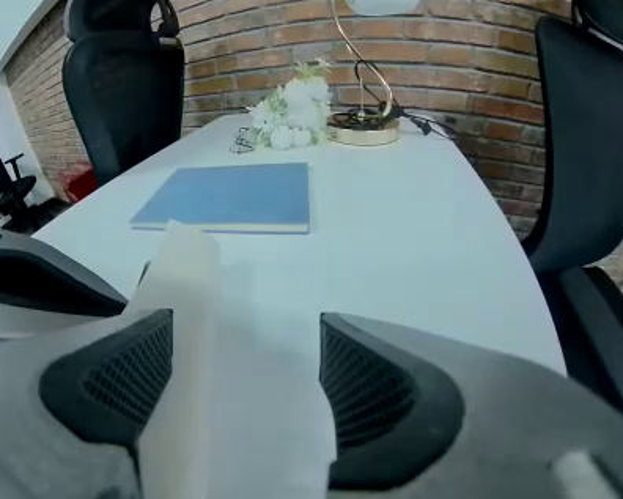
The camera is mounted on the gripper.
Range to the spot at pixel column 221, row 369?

Depth: 5.6 in.

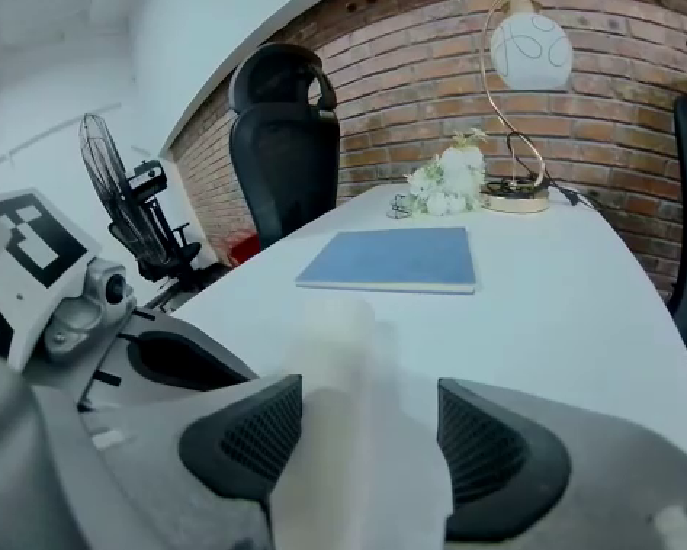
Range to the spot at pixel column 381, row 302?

Depth: 8.7 in.

